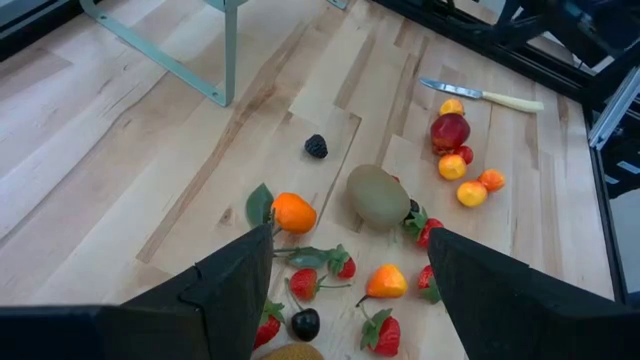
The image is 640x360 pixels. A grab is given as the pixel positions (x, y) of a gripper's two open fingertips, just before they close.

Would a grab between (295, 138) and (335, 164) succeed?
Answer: Yes

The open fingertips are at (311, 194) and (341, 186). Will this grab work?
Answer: No

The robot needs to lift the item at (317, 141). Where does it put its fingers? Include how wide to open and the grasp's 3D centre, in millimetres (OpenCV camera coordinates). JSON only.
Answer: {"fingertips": [[296, 142], [334, 159]], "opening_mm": 47, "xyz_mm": [-9, -36, 367]}

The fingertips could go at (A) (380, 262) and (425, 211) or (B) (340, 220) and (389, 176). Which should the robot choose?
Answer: B

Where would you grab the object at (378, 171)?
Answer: [[339, 175], [400, 233]]

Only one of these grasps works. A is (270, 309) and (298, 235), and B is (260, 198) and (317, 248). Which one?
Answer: B

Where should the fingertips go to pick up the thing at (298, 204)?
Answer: [[259, 209], [320, 236]]

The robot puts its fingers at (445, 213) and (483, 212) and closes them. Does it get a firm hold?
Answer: No

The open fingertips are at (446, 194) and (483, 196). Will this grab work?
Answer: Yes

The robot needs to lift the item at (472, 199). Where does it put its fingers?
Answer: [[445, 199], [487, 201]]

